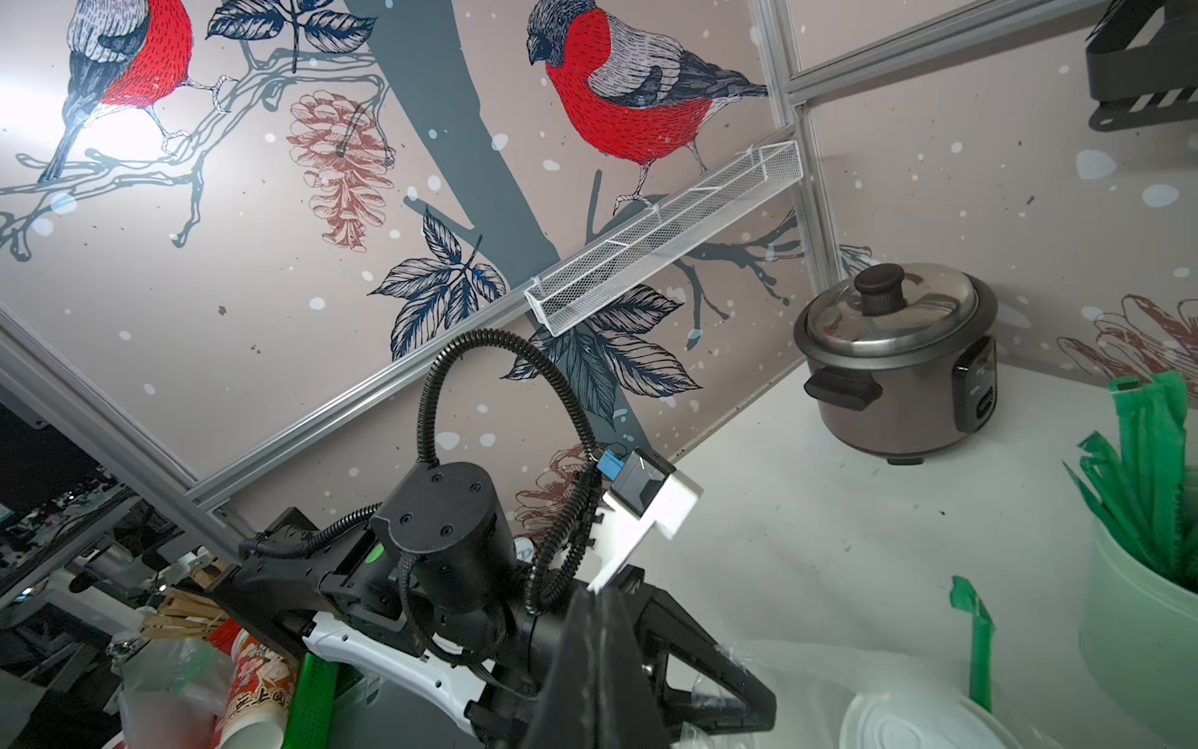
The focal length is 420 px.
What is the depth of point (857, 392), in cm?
48.6
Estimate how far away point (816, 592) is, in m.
0.477
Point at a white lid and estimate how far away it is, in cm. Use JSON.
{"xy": [883, 721], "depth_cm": 23.3}
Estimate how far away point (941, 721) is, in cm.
22.1
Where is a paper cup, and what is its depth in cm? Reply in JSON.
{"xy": [264, 677], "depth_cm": 52.5}
